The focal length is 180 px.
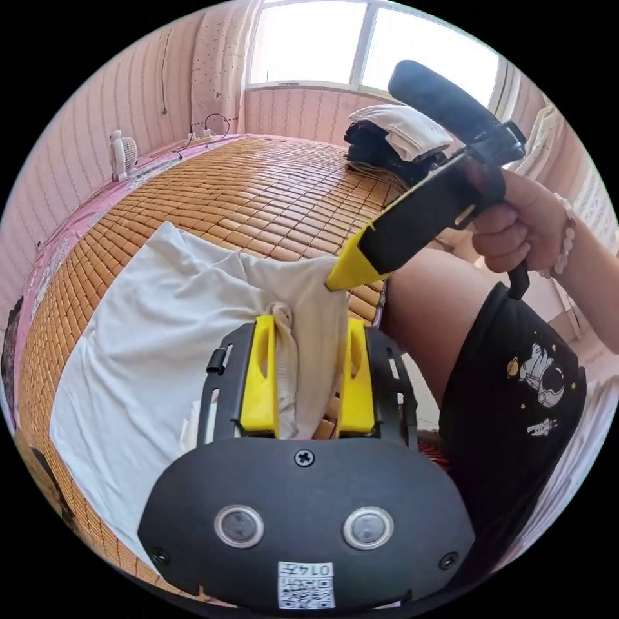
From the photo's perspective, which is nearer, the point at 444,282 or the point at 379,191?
the point at 444,282

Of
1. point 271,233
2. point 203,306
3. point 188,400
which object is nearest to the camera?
point 188,400

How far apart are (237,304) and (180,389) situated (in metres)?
0.115

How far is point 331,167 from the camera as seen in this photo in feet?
1.520

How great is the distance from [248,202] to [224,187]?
123 millimetres

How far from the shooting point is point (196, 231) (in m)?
0.258

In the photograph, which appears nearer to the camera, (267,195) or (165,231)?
(165,231)

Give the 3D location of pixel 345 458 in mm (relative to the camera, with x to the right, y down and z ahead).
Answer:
(11, 44, 45)

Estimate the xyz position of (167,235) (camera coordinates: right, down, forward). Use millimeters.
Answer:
(-232, -131, 220)

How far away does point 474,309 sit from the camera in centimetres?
15.9

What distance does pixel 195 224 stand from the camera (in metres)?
0.269

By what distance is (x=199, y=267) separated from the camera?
0.205 m

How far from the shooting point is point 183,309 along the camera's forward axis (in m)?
0.184

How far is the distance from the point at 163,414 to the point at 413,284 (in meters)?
0.347

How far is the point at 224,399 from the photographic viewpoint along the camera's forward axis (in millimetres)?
68

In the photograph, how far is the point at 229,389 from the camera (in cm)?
7.1

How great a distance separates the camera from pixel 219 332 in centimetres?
17.9

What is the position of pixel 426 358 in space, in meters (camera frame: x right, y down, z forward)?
(0.158, 0.058, 0.216)

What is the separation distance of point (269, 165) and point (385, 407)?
0.644 meters

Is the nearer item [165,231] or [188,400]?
[188,400]

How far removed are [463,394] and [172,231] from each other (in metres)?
0.467

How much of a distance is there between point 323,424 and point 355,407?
11.4 centimetres

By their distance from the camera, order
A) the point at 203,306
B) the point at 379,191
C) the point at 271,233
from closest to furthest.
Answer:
the point at 203,306
the point at 271,233
the point at 379,191
